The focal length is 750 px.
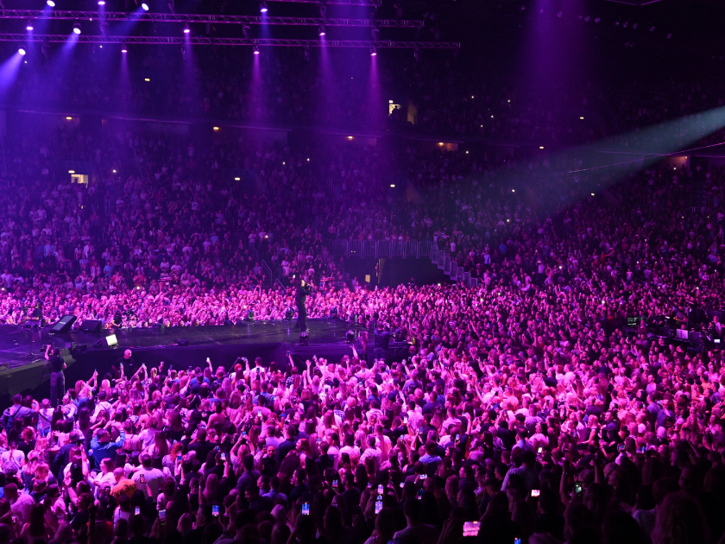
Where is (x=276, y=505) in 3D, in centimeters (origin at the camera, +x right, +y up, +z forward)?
(-59, -160, 517)

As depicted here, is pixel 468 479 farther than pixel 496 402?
No

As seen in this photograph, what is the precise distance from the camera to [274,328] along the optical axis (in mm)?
17350

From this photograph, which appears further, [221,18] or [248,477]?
[221,18]

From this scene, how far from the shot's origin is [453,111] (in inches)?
1173

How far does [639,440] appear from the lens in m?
7.18

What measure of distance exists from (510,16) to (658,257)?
33.6 feet

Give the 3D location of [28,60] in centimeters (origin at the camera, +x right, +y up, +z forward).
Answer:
(-1110, 701, 2531)

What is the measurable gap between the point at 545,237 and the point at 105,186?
47.3ft

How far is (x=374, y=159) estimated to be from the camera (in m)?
28.3

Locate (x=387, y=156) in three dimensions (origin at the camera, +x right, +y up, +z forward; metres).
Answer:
(0.94, 4.39, 28.63)

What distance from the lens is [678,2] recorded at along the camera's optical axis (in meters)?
24.6

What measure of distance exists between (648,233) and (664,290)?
6674 mm

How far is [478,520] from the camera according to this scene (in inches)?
169

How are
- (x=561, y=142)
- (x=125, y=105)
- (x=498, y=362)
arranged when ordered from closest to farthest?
(x=498, y=362) < (x=125, y=105) < (x=561, y=142)

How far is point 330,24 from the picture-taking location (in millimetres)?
21192

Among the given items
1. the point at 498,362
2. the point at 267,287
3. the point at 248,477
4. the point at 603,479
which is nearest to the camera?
the point at 603,479

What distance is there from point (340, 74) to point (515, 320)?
16.4m

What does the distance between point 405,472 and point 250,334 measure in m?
10.5

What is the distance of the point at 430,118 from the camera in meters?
29.3

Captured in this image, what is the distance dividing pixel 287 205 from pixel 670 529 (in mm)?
22398

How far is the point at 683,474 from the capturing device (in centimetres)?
427

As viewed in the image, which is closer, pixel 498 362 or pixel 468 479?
pixel 468 479
